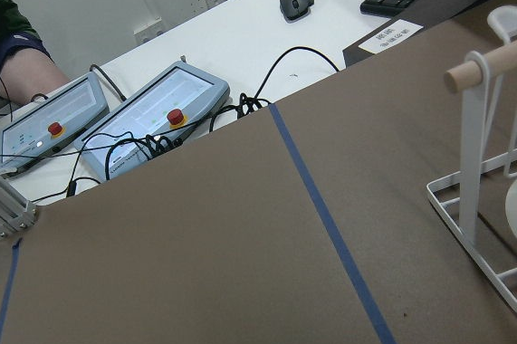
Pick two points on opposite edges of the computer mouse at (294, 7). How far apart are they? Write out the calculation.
True size ~ 6.2 cm
Opposite edges: (281, 7), (309, 7)
Size in the image = 309 - 281 = 28 px
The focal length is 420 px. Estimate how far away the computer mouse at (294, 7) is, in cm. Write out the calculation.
Depth = focal length * true size / size in the image = 420 * 6.2 / 28 = 93.0 cm
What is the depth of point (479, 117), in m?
0.238
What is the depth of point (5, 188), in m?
0.563
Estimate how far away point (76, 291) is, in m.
0.483
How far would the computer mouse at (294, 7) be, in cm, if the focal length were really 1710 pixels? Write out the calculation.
Depth = focal length * true size / size in the image = 1710 * 6.2 / 28 = 378.6 cm
